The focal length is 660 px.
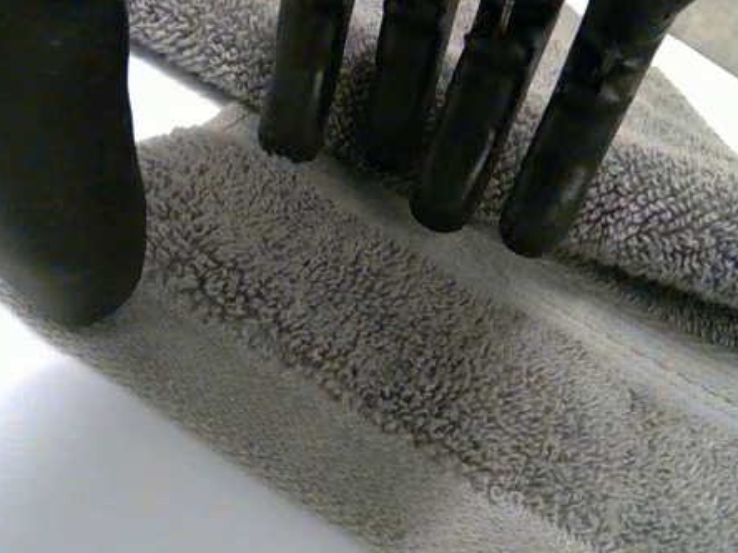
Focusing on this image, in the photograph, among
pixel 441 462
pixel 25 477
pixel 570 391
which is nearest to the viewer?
pixel 25 477

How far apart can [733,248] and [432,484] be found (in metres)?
0.098

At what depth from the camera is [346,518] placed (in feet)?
0.322

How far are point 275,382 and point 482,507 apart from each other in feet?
0.133

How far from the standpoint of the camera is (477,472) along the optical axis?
11.6cm

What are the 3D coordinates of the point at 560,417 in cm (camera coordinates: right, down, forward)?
(3.8, 2.8, 13.2)

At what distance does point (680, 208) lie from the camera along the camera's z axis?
6.31 inches

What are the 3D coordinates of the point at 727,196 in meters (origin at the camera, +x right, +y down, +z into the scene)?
(0.084, -0.019, 0.158)

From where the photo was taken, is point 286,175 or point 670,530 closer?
point 670,530

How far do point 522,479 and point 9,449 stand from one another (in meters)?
0.084

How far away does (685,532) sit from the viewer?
125mm

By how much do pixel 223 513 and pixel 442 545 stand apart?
0.034 meters

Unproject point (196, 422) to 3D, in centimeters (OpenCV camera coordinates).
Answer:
(-2.6, 2.2, 9.8)

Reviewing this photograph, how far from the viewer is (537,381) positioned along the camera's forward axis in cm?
13.7

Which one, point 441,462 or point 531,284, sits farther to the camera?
point 531,284

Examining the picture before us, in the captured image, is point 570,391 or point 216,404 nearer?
point 216,404

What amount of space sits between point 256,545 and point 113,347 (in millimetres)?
37

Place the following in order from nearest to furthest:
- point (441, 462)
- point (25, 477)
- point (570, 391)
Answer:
point (25, 477) < point (441, 462) < point (570, 391)

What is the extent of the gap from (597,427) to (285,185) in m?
0.085

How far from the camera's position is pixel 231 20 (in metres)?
0.159

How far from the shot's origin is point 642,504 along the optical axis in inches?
4.93

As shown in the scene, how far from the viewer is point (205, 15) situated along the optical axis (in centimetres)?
15.9

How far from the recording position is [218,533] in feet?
0.295
